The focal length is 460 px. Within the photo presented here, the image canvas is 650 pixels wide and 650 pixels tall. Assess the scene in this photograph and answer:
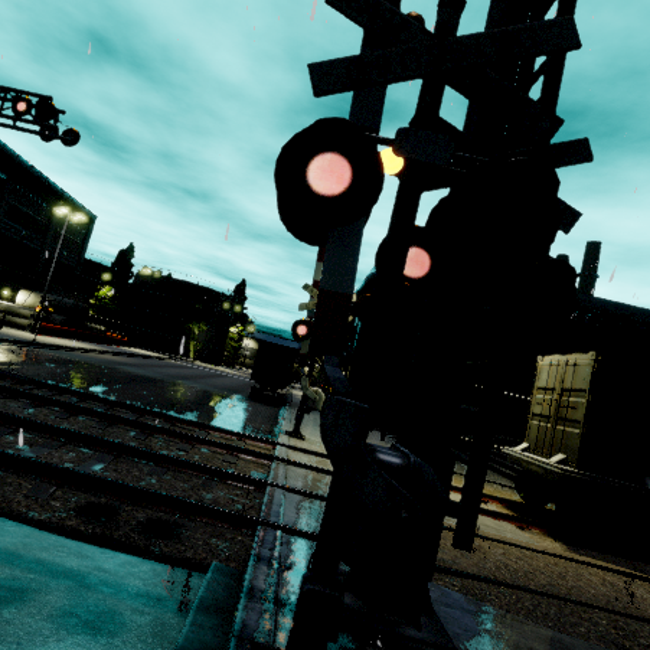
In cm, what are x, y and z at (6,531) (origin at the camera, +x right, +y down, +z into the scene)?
(-332, 214, 451)

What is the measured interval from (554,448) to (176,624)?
10491mm

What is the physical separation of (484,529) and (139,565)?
23.2 feet

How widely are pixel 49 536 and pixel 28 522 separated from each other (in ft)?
1.26

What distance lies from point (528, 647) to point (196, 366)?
180 feet

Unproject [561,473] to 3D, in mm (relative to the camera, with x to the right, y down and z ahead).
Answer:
(4991, 3185, 10617)

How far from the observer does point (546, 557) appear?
826 cm

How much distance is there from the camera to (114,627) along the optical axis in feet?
11.8

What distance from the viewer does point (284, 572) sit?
487cm

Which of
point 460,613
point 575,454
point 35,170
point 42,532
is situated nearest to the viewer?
point 42,532

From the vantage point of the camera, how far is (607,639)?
5.59 m

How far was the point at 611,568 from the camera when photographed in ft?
27.7

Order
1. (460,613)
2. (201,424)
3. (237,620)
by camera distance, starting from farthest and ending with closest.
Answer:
1. (201,424)
2. (460,613)
3. (237,620)

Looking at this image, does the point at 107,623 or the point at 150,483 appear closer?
the point at 107,623

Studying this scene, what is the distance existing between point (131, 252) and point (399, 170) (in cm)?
8018

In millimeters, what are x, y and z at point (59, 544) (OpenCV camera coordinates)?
(-2780, 2281, 4583)

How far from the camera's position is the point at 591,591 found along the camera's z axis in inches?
278

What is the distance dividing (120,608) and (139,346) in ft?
241

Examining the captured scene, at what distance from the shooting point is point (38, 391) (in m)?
11.9

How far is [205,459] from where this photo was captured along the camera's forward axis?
9.71 m

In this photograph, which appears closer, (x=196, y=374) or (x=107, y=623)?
(x=107, y=623)

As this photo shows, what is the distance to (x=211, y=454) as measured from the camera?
10.0m

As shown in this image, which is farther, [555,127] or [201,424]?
[201,424]
